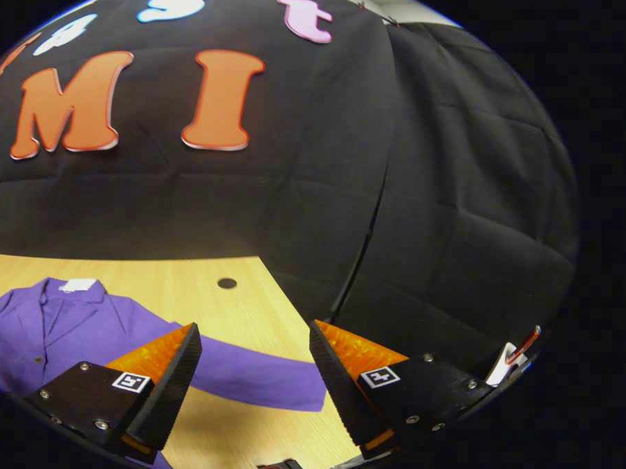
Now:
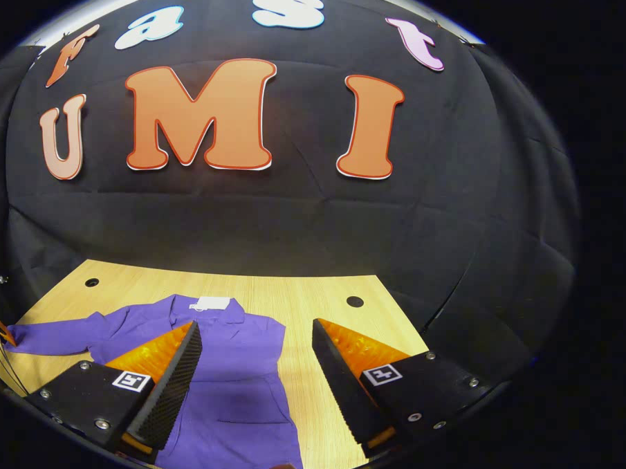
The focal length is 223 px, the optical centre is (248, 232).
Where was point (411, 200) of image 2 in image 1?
[278, 171]
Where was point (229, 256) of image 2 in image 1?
[96, 240]
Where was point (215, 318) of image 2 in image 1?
[78, 298]
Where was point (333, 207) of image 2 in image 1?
[184, 181]
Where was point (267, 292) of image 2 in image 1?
[137, 276]
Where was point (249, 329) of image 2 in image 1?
[107, 309]
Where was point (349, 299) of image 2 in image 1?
[221, 281]
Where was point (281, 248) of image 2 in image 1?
[141, 229]
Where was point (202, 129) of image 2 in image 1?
[64, 117]
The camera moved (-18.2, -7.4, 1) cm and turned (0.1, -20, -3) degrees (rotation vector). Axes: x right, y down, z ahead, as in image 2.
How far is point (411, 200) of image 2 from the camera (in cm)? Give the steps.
In image 1: (278, 171)
Lens distortion: too large to triangulate
Depth by eye ≈ 50.6 cm
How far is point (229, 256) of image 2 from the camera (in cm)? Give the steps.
In image 1: (96, 240)
Lens distortion: too large to triangulate
Depth by eye ≈ 67.2 cm
